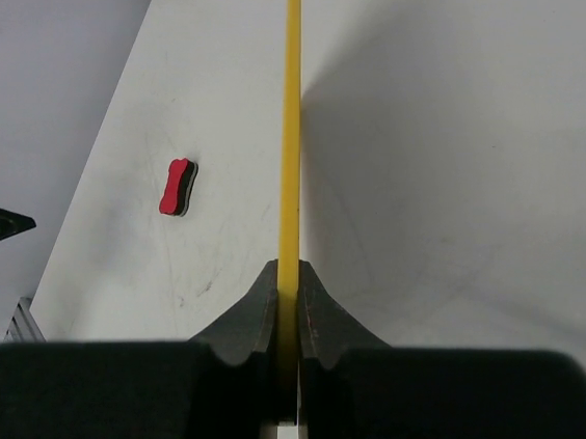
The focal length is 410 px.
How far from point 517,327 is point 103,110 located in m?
0.84

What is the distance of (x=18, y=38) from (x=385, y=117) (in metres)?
0.72

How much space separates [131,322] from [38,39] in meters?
0.57

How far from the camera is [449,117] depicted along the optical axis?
0.30m

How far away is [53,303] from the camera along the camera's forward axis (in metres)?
0.71

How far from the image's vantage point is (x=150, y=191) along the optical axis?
1.880ft

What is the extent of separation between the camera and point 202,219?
0.47 m

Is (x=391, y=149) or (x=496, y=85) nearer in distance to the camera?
(x=496, y=85)

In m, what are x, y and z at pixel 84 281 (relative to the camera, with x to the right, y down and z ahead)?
(-0.333, 0.100, 0.641)

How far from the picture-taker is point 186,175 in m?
0.49

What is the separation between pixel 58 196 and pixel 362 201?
2.357ft

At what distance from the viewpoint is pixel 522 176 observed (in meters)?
0.25

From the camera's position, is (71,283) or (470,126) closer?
(470,126)

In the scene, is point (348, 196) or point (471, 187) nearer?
point (471, 187)

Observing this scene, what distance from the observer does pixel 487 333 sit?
24.2cm

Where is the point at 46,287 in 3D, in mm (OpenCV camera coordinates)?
(-462, 129, 749)

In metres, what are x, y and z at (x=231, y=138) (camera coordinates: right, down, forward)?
(-0.072, -0.095, 0.476)

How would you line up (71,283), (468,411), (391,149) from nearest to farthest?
1. (468,411)
2. (391,149)
3. (71,283)

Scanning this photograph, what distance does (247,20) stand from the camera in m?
0.53

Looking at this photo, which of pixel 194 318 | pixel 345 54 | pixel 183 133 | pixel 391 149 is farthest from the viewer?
pixel 183 133

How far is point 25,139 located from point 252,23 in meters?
0.52

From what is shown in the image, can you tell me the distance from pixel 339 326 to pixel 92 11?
90.5cm

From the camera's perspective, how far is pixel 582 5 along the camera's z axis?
0.26m
